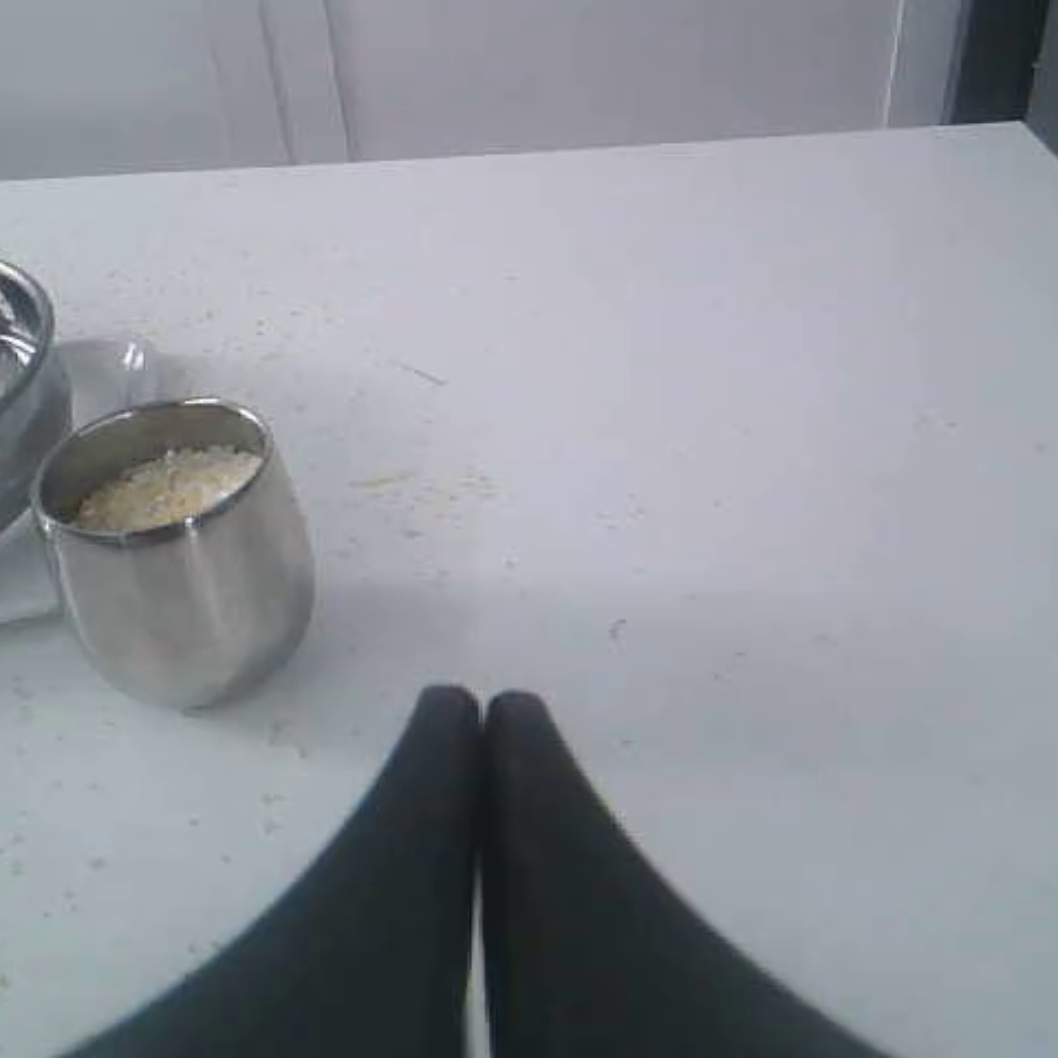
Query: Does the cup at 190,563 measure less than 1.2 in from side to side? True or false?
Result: False
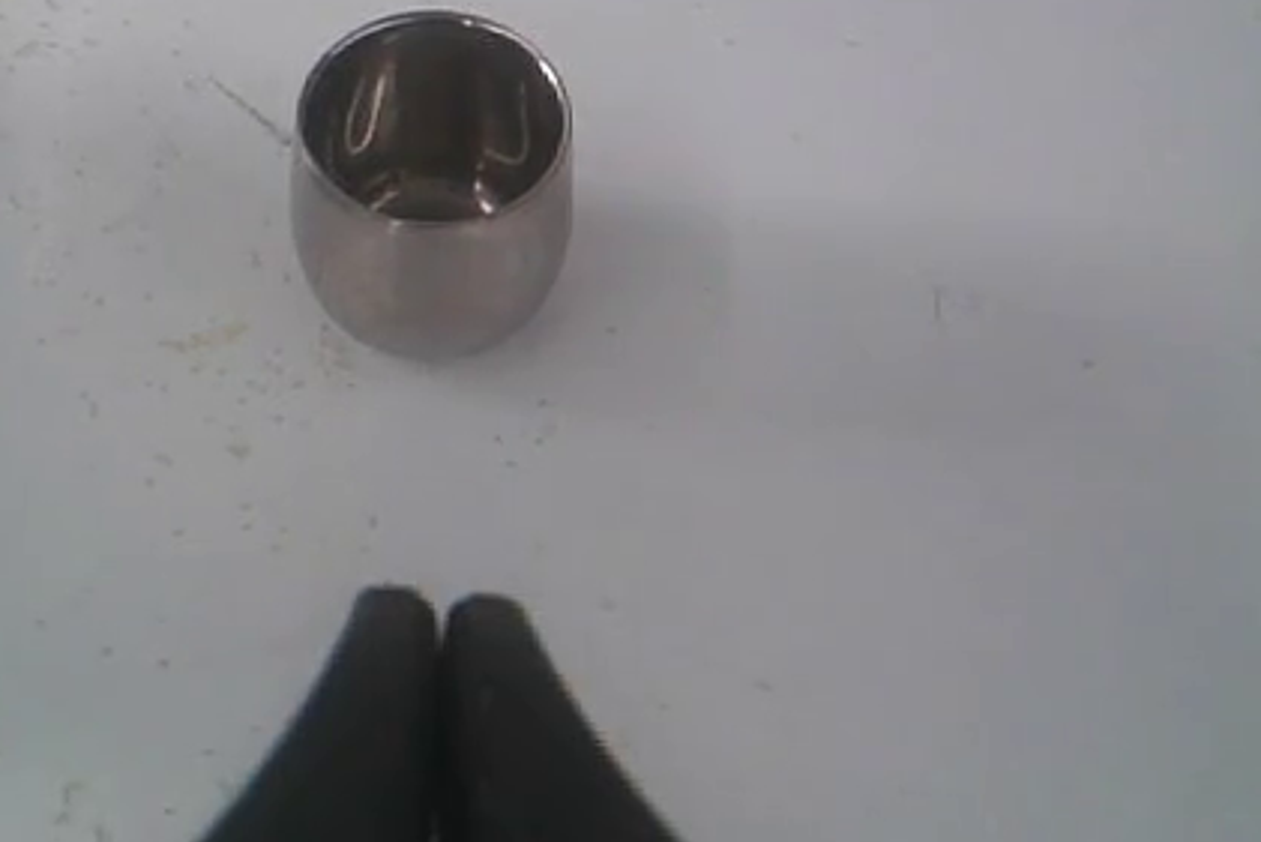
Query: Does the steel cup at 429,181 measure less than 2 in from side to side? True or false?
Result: False
